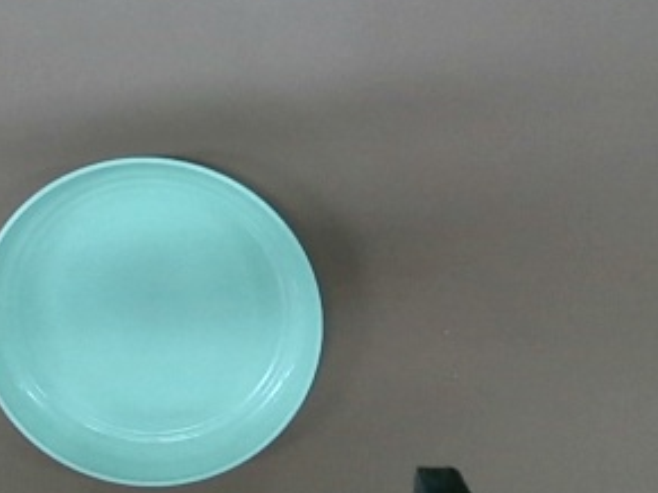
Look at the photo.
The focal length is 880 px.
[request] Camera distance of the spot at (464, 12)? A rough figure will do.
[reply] 19 in
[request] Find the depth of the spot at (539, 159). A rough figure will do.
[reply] 20 in
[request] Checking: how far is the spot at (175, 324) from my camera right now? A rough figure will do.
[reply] 20 in
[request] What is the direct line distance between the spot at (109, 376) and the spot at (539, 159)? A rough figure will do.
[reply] 11 in
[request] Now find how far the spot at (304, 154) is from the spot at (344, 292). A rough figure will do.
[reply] 3 in
